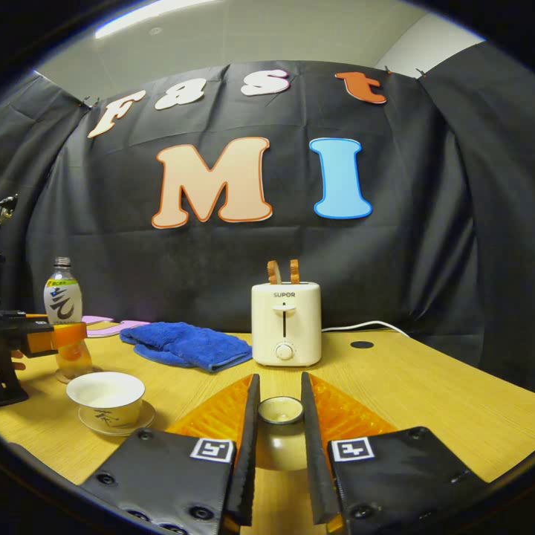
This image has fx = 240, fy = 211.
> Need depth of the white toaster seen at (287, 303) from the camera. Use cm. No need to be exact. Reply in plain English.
The white toaster seen at (287, 303) has a depth from the camera of 42 centimeters.
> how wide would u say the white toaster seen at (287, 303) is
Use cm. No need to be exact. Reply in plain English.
In reality, the white toaster seen at (287, 303) is 13 centimeters wide.
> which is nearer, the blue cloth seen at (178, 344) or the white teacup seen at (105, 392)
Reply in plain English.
Of the blue cloth seen at (178, 344) and the white teacup seen at (105, 392), the shallower in depth is the white teacup.
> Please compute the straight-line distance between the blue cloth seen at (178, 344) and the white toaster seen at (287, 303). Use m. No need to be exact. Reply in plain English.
A string stretched from the blue cloth seen at (178, 344) to the white toaster seen at (287, 303) would measure 0.27 meters.
